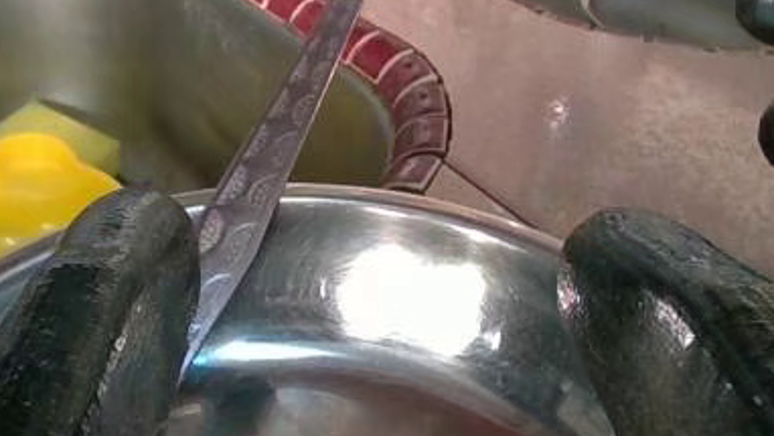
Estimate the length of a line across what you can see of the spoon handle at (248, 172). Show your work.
True span: about 1.3 cm
Edge pixels: (229, 164), (283, 188)
Apparent span = sqrt((283 - 229)^2 + (188 - 164)^2) = 59 px
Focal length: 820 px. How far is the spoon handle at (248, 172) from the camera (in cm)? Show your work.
Depth = focal length * true span / apparent span = 820 * 1.3 / 59 = 18.1 cm
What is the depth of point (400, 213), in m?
0.163
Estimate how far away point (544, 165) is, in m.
0.229
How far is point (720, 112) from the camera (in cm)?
25.7
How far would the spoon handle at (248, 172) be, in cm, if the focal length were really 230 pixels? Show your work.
Depth = focal length * true span / apparent span = 230 * 1.3 / 59 = 5.1 cm
